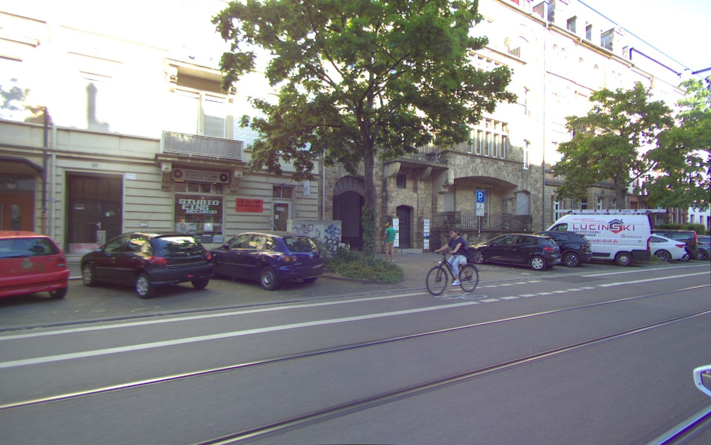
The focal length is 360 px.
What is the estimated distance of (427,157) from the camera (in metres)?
22.2

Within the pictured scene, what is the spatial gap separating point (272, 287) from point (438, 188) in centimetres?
1477

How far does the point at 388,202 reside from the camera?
66.1 ft

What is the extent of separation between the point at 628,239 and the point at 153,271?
64.1 ft

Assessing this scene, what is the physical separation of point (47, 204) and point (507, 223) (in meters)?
22.8

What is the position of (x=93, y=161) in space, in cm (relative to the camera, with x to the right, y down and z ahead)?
(-998, -232, 1373)

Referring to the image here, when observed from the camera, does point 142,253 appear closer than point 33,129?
Yes

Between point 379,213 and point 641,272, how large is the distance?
11.8 m

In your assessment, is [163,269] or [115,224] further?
[115,224]

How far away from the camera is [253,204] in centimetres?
1680

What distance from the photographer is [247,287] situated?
921 centimetres

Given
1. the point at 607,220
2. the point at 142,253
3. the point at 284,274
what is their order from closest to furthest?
the point at 142,253 < the point at 284,274 < the point at 607,220

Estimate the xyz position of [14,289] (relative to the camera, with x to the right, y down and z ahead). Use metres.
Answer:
(-6.75, 1.20, 7.16)

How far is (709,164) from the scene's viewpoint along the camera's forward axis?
24.8 meters

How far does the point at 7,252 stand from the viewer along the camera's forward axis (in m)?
7.06

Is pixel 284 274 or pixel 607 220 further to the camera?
pixel 607 220

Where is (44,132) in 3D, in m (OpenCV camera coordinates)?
(-11.18, -3.16, 13.00)

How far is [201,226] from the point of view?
53.1ft

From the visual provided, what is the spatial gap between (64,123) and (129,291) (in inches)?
349

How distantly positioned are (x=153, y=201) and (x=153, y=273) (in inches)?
313

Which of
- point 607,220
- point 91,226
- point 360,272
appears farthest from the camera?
point 607,220

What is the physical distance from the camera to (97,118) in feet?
46.0

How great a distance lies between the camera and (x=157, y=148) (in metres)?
14.7
